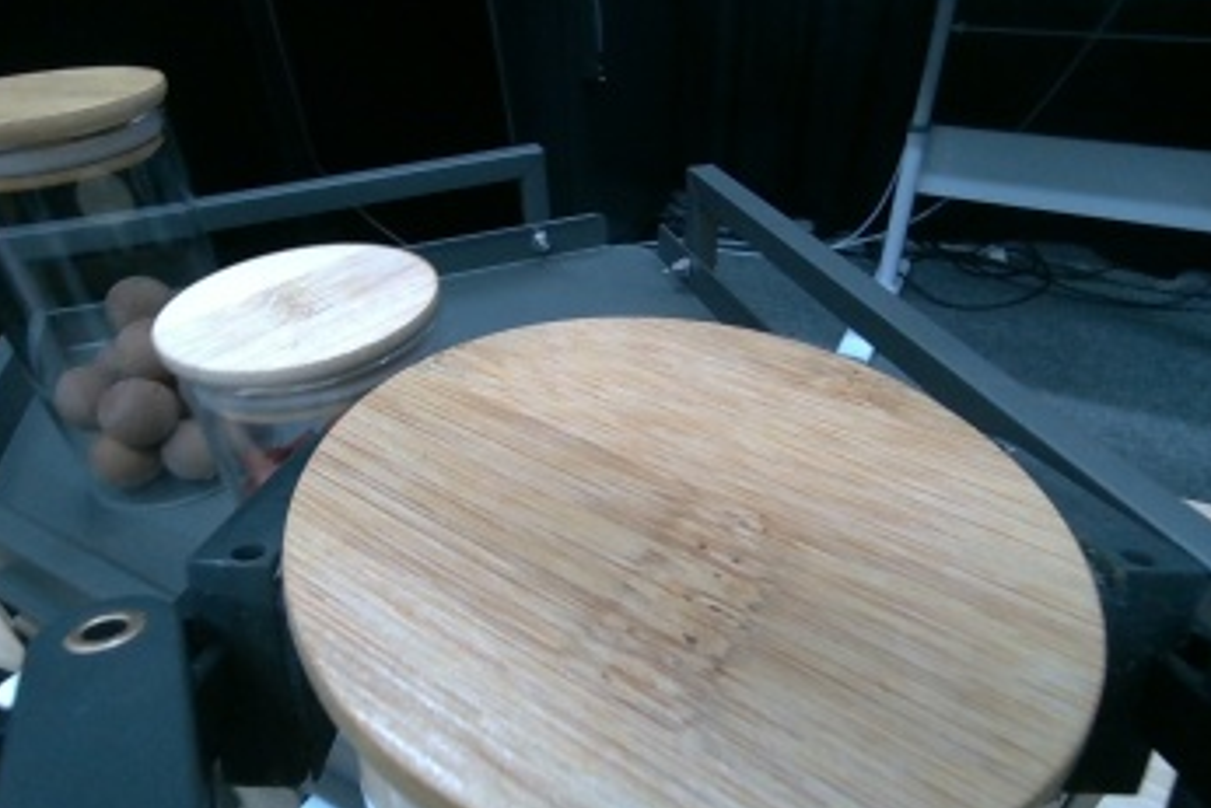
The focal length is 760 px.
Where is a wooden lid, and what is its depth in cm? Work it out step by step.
Location: (299, 316)
Endpoints: (154, 339), (434, 293)
Span in the image = sqrt((434 - 154)**2 + (339 - 293)**2) = 284 px
Physical span ~ 6.3 cm
Depth = focal length * physical span / span in the image = 760 * 6.3 / 284 = 16.9 cm
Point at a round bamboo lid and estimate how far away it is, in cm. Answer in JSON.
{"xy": [19, 110], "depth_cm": 19.0}
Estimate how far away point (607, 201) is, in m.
1.72
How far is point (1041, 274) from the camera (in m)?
1.82
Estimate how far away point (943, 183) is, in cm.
162.6
